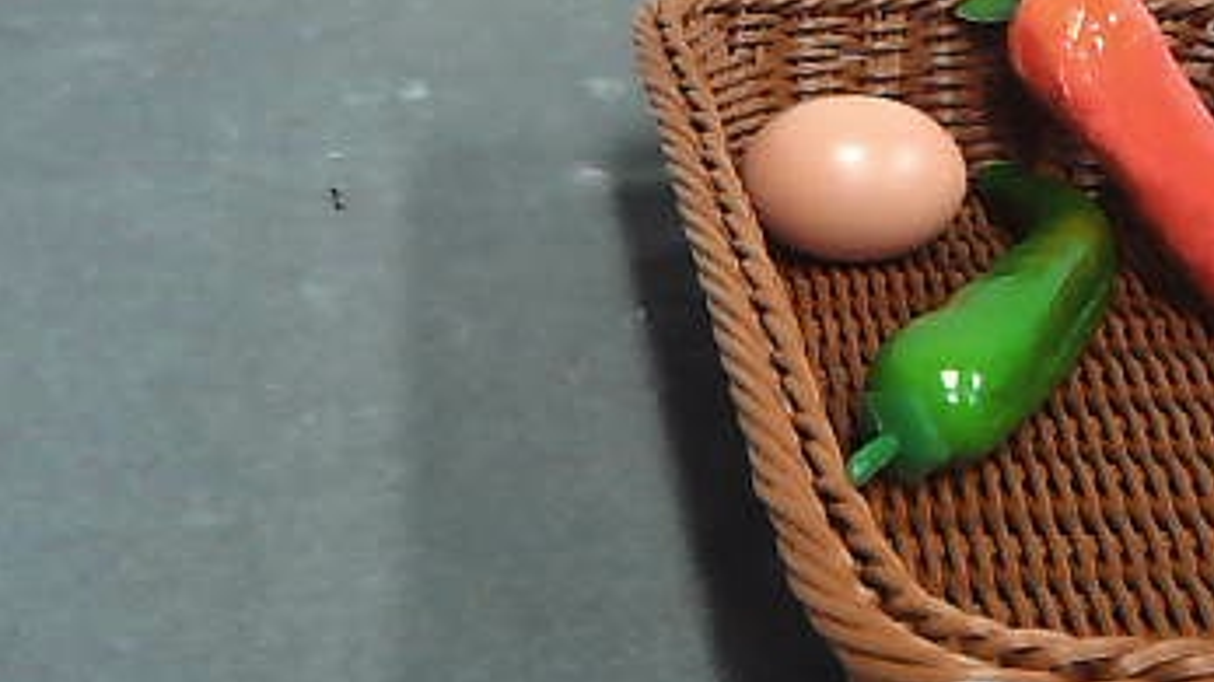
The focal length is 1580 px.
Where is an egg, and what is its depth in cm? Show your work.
Pixel: (855, 176)
Edge pixels: (853, 96), (853, 264)
Size in pixels = 264 − 96 = 168 px
True size ≈ 4.4 cm
Depth = focal length × true size ÷ size in pixels = 1580 × 4.4 ÷ 168 = 41.4 cm
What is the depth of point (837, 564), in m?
0.234
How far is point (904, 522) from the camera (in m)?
0.329
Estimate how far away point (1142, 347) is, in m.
0.396
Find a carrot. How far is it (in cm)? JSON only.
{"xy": [1177, 162], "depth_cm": 40.2}
